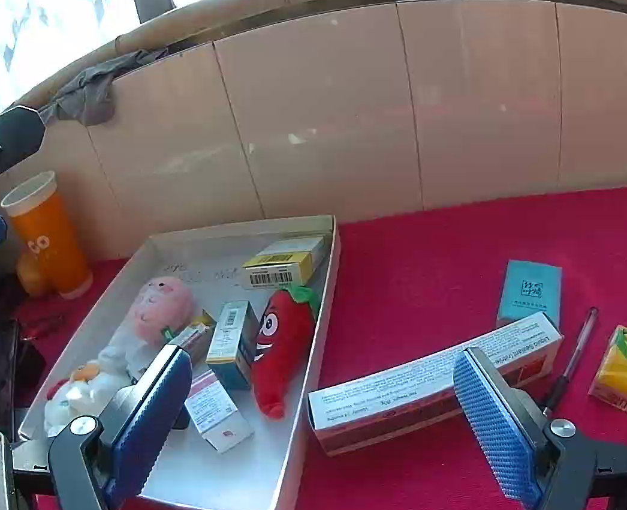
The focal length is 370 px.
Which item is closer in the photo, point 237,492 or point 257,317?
point 237,492

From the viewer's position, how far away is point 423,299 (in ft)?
1.056

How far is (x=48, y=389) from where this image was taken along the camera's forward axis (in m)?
0.268

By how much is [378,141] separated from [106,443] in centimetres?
39.4

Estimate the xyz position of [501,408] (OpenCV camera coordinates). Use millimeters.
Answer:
(46, 37, 76)

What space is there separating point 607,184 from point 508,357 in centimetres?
39.4

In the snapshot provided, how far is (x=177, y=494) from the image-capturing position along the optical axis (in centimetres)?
21.2

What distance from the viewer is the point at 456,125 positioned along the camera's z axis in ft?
1.255

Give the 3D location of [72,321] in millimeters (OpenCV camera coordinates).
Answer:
(-315, 86, 404)

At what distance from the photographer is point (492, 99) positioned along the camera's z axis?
36.0 centimetres

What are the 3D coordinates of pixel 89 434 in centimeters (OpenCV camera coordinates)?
(-5.0, 3.9, 6.3)

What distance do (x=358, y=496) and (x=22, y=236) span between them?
1.577 feet

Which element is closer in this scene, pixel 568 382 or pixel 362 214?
pixel 568 382

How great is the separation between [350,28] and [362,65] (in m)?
0.042

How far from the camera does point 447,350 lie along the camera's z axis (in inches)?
8.66

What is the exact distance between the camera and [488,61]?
33.6cm

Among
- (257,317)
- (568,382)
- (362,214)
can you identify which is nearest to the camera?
(568,382)

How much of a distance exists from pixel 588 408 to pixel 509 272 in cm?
13.4

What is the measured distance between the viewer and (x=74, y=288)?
0.443m

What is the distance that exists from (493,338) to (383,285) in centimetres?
14.5

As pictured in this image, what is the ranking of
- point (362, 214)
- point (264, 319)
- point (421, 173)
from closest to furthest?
point (264, 319) → point (421, 173) → point (362, 214)

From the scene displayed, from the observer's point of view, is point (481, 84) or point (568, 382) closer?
point (568, 382)

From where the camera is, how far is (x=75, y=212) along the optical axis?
0.462 metres
